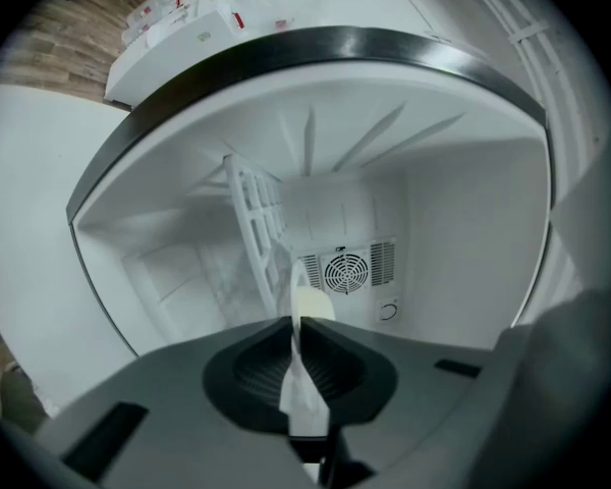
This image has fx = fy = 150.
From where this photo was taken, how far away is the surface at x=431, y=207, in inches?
About 7.5 inches
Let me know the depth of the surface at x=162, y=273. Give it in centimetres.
About 15.4 centimetres
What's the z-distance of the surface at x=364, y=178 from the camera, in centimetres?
About 22.9 centimetres
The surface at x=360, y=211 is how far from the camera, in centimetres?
About 24.7 centimetres
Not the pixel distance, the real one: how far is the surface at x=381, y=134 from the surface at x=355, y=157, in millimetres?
About 56 millimetres
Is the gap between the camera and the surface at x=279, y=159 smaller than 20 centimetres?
Yes
